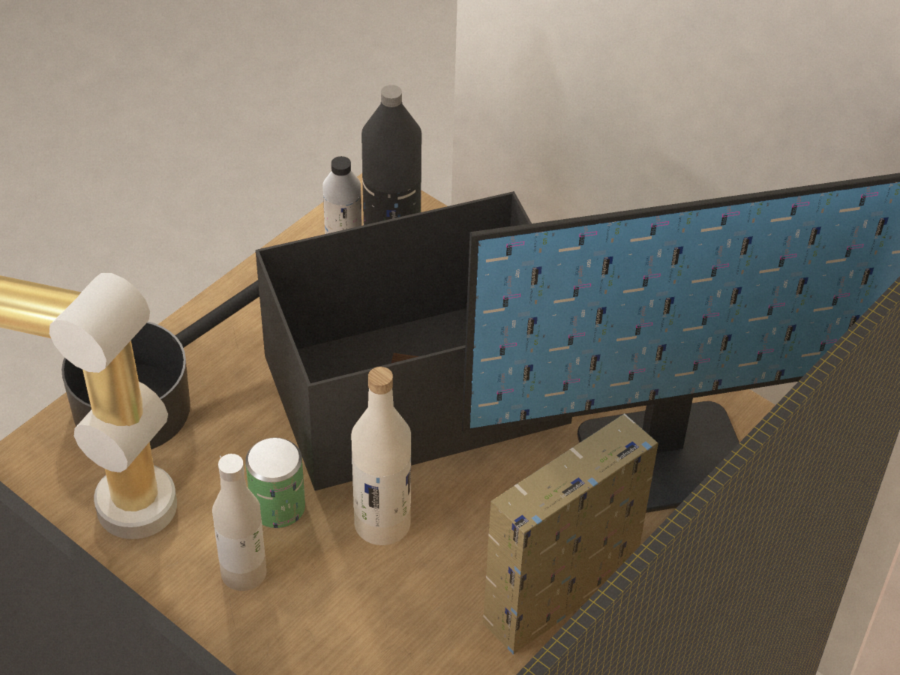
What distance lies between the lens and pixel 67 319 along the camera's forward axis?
6.491 ft

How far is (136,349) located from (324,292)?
28.3 cm

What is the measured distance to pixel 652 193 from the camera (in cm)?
269.5

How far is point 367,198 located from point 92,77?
1.927m

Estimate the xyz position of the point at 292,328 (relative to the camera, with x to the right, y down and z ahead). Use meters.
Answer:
(-0.228, -0.013, 2.465)

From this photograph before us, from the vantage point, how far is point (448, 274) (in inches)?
98.25

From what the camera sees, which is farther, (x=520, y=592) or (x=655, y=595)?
(x=520, y=592)

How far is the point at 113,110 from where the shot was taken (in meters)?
4.167

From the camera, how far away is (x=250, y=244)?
3.864 metres

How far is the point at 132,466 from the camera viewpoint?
7.186 ft

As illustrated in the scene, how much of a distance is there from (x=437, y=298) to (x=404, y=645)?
0.576 metres

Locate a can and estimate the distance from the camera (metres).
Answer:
(277,481), 2.207 metres

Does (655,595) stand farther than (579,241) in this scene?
No

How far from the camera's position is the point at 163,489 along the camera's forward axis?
2283 mm

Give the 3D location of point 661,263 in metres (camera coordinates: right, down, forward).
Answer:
(0.258, -0.090, 2.069)

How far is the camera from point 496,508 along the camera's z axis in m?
1.995

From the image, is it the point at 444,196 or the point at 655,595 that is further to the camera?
the point at 444,196

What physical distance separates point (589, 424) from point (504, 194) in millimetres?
348
